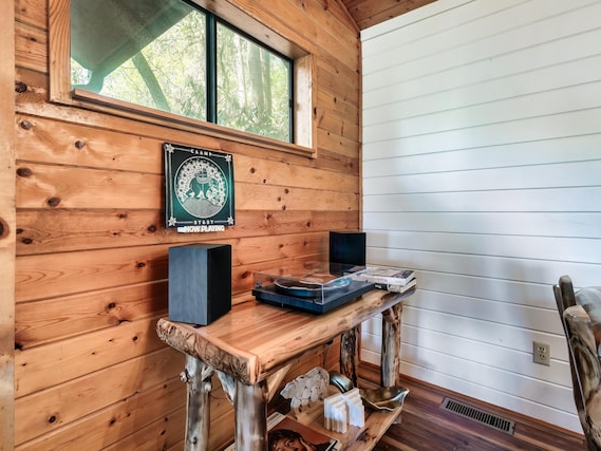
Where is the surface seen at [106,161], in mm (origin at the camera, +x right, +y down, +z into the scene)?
(-672, -222, 1022)

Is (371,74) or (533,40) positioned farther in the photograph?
(371,74)

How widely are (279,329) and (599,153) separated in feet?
5.99

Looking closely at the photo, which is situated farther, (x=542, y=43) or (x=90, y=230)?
(x=542, y=43)

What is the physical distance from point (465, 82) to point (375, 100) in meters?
0.61

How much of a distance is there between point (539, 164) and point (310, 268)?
1.40 m

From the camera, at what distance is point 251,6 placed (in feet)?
5.06

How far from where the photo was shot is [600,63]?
5.19 ft

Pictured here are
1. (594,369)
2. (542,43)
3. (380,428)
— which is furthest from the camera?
(542,43)

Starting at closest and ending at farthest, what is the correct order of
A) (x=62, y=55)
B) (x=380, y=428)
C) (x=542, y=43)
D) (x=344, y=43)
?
(x=62, y=55), (x=380, y=428), (x=542, y=43), (x=344, y=43)

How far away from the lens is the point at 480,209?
1.91 metres

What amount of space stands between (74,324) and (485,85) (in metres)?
2.39

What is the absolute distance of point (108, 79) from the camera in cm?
112

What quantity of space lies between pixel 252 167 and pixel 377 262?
4.20 ft

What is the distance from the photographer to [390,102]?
227cm

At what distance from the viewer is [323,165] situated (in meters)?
2.06

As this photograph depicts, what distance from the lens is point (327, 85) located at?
2087 mm

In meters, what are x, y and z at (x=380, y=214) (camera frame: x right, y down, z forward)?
(0.60, -0.08, 2.33)

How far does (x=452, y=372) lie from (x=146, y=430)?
1812 millimetres

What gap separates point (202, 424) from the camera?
1.04m

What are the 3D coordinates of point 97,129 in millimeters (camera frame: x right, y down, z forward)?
(-687, -325, 1000)

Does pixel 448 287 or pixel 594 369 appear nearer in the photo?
pixel 594 369

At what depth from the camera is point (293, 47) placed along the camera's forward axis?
1849 millimetres
